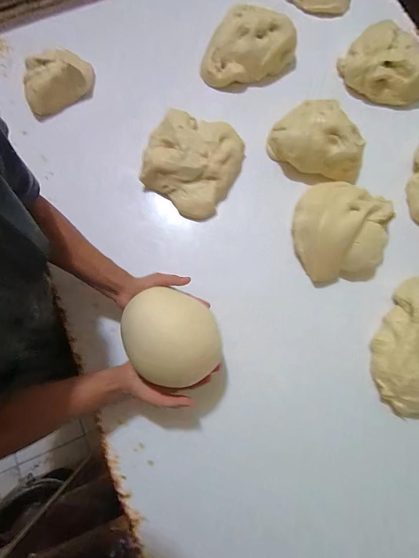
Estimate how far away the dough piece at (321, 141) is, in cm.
56.0
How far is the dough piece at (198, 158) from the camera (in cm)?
55.9
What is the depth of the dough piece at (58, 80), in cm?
58.8
